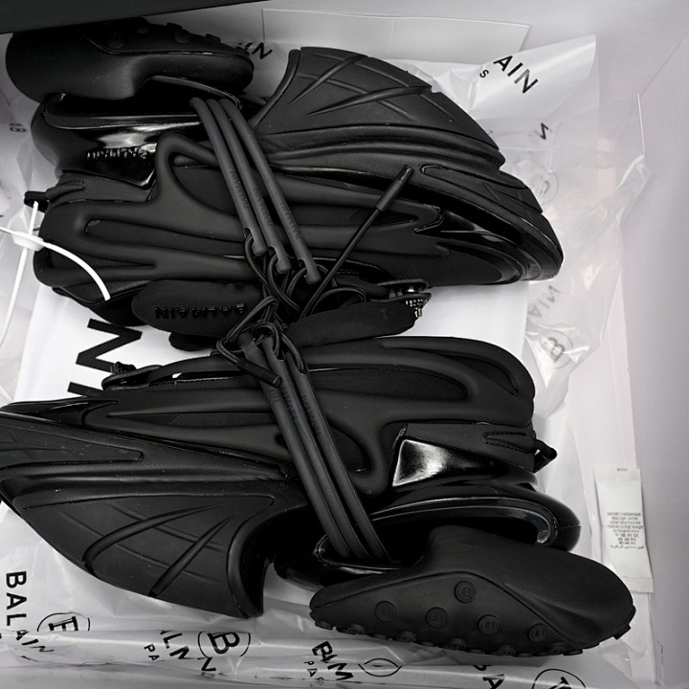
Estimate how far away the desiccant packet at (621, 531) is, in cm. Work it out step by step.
Edges: (618, 467), (633, 593)
Physical size: about 7.0 cm
Apparent size = sqrt((633 - 618)^2 + (593 - 467)^2) = 127 px
Focal length: about 750 px
Distance = focal length * physical size / apparent size = 750 * 7.0 / 127 = 41.3 cm
